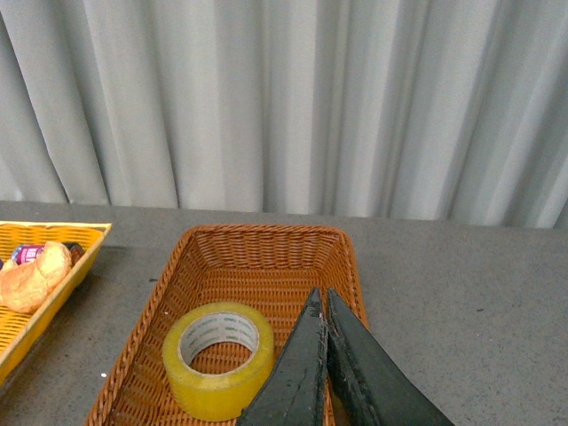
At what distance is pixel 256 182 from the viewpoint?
27.36 inches

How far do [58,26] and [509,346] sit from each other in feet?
2.60

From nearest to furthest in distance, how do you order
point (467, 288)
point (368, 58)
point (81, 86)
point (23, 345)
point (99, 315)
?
point (23, 345)
point (99, 315)
point (467, 288)
point (368, 58)
point (81, 86)

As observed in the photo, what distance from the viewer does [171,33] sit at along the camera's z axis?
561 millimetres

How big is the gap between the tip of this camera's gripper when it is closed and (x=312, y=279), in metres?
0.42

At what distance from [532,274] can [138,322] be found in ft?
1.88

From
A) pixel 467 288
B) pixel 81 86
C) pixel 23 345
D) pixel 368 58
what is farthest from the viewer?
pixel 81 86

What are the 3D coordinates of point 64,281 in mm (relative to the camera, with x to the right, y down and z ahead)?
(-276, 81, 439)

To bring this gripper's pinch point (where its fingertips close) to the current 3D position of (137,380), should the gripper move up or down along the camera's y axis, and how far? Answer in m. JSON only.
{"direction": "down", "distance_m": 0.136}

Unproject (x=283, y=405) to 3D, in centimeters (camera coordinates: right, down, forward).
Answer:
(0.0, 3.2, 6.0)

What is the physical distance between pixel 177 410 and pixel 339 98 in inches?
20.88

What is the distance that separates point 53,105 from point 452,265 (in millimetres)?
715

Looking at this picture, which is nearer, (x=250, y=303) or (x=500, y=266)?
(x=250, y=303)

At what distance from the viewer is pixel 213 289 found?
0.50 metres

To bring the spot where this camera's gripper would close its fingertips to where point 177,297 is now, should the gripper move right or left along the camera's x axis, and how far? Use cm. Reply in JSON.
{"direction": "left", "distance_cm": 14.3}

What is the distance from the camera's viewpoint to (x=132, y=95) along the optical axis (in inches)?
22.89

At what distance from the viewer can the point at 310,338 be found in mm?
76

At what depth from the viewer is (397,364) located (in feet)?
1.34

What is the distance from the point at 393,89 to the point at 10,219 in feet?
2.47

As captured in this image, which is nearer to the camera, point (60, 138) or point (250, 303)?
point (250, 303)

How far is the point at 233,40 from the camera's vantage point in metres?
0.55

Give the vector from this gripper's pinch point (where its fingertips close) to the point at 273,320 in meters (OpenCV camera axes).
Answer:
(-0.021, 0.109, 0.349)

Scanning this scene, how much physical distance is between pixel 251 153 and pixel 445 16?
38.0 cm

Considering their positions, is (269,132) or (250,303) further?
(269,132)

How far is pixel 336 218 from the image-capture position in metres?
0.71

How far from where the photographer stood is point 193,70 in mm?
579

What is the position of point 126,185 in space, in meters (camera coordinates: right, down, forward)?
(-0.310, -0.063, 0.692)
